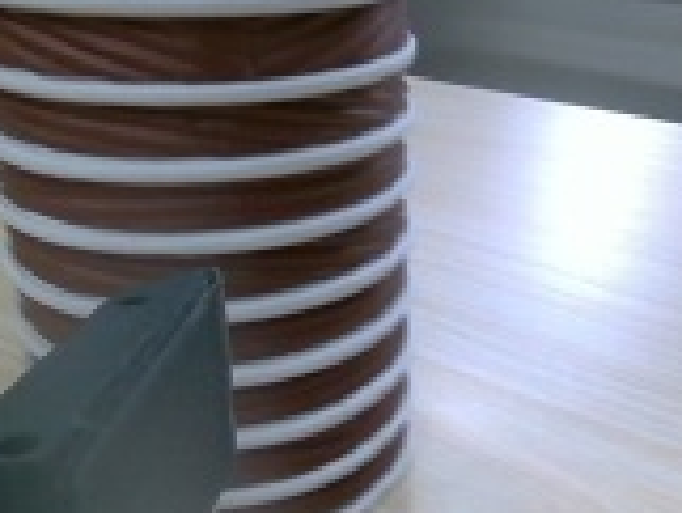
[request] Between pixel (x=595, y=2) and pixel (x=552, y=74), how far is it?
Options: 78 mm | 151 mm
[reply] 151 mm
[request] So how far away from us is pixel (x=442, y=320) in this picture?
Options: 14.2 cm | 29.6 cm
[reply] 29.6 cm
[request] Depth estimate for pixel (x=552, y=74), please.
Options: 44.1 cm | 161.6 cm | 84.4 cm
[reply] 161.6 cm
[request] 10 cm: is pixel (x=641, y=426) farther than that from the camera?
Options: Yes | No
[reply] Yes
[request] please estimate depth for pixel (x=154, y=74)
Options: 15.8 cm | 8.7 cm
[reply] 15.8 cm
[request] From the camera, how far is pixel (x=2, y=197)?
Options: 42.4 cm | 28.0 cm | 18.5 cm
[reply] 18.5 cm
